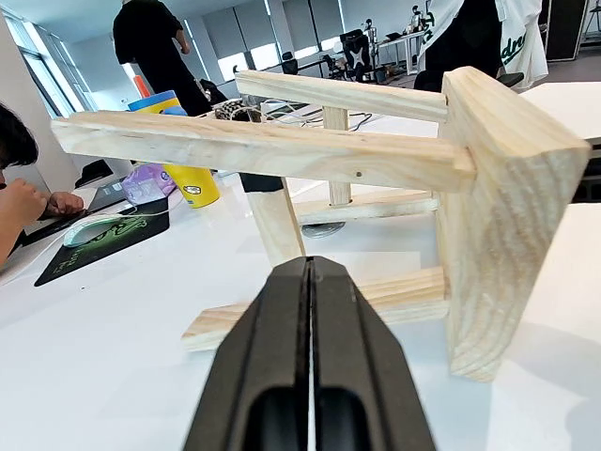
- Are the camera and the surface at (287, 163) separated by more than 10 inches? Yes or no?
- no
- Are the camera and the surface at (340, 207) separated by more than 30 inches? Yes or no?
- no
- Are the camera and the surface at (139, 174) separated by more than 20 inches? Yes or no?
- yes
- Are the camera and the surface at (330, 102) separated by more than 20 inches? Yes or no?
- no
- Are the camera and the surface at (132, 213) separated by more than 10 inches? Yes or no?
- yes
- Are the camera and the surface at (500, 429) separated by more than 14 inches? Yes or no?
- no
